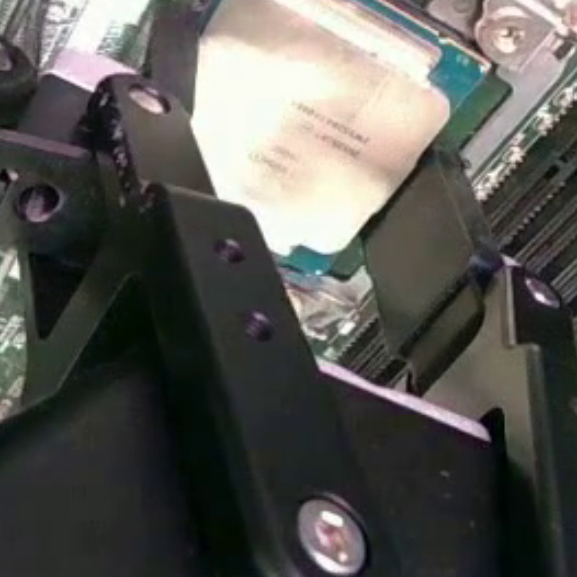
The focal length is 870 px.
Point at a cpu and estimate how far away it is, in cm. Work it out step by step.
Pixel: (312, 104)
Endpoints: (201, 40), (409, 174)
Size in pixels = sqrt((409 - 201)^2 + (174 - 40)^2) = 247 px
Real size: about 4.3 cm
Depth = focal length * real size / size in pixels = 870 * 4.3 / 247 = 15.1 cm
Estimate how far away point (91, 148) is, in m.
0.11
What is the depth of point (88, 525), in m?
0.06
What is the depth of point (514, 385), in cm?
9.7
